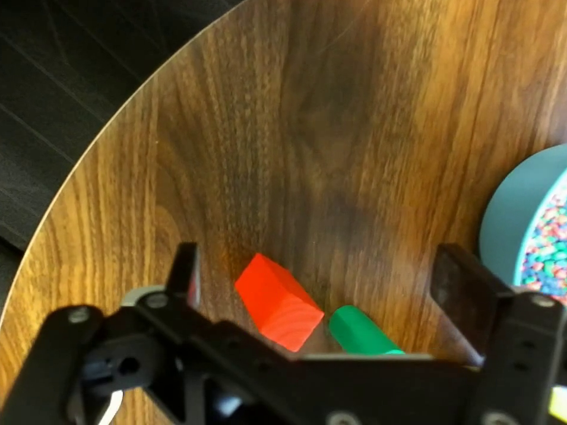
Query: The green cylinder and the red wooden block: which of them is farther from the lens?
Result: I think the green cylinder.
